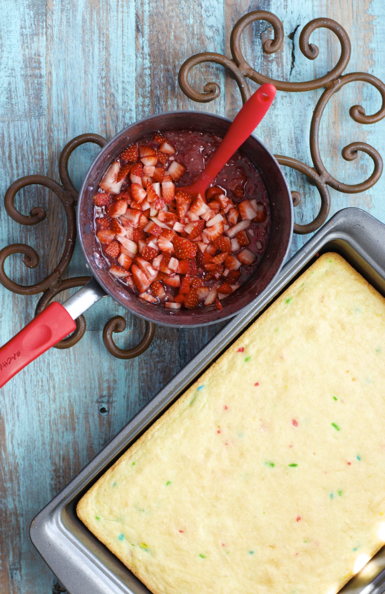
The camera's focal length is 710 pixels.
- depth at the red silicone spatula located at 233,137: 605 mm.
